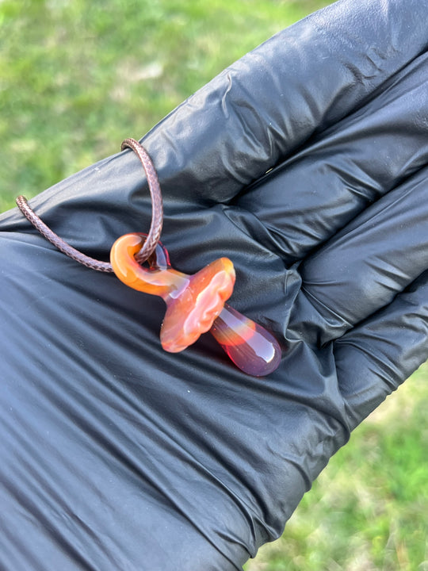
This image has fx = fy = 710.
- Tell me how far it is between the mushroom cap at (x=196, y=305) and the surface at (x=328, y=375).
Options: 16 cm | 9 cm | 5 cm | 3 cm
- 5 cm
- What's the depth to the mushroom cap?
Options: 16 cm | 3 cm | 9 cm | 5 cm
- 16 cm
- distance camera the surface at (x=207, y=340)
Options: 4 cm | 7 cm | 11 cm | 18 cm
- 18 cm
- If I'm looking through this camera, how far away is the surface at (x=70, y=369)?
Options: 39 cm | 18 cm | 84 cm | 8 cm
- 18 cm
